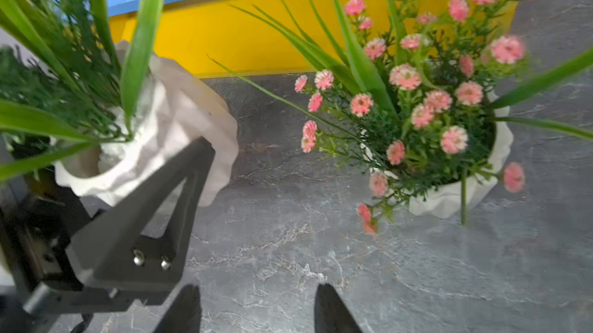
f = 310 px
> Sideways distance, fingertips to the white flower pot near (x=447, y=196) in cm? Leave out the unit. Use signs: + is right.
11.3
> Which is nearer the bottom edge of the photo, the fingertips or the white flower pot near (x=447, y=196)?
the fingertips
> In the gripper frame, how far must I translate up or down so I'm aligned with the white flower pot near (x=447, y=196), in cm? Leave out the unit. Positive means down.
2.8
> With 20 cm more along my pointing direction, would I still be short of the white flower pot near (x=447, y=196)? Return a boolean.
false
